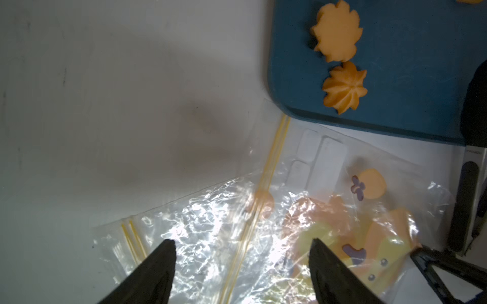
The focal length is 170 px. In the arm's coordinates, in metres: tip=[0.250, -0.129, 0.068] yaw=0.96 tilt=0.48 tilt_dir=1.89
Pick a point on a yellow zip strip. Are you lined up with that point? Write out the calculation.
Yellow zip strip: at (271, 163)
Where the gripper would land: (223, 206)
Gap right in the image ≈ 0.044 m
Gap up in the image ≈ 0.035 m
Image right, in the arm's axes = (cos(yaw), sin(yaw)) = (cos(0.96), sin(0.96)) = (0.574, 0.819)
Image up, in the arm's axes = (-sin(yaw), cos(yaw)) = (-0.819, 0.574)
Move = gap right * image right + gap up * image up = 0.044 * (0.574, 0.819) + 0.035 * (-0.819, 0.574) = (-0.003, 0.056) m
Goal = tip + move = (0.250, -0.129) + (-0.003, 0.056) = (0.247, -0.073) m
Length of the move = sqrt((-0.003)^2 + 0.056^2) = 0.056 m
Lined up (within 0.02 m)? 0.056 >= 0.02, so no
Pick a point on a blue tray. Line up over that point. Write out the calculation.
Blue tray: at (421, 44)
Where the gripper would land: (223, 206)
Gap right in the image ≈ 0.203 m
Gap up in the image ≈ 0.143 m
Image right, in the arm's axes = (cos(yaw), sin(yaw)) = (cos(0.96), sin(0.96)) = (0.574, 0.819)
Image up, in the arm's axes = (-sin(yaw), cos(yaw)) = (-0.819, 0.574)
Move = gap right * image right + gap up * image up = 0.203 * (0.574, 0.819) + 0.143 * (-0.819, 0.574) = (-0.001, 0.248) m
Goal = tip + move = (0.250, -0.129) + (-0.001, 0.248) = (0.249, 0.119) m
Length of the move = sqrt((-0.001)^2 + 0.248^2) = 0.248 m
Lined up before moving (within 0.02 m)? 0.248 >= 0.02, so no
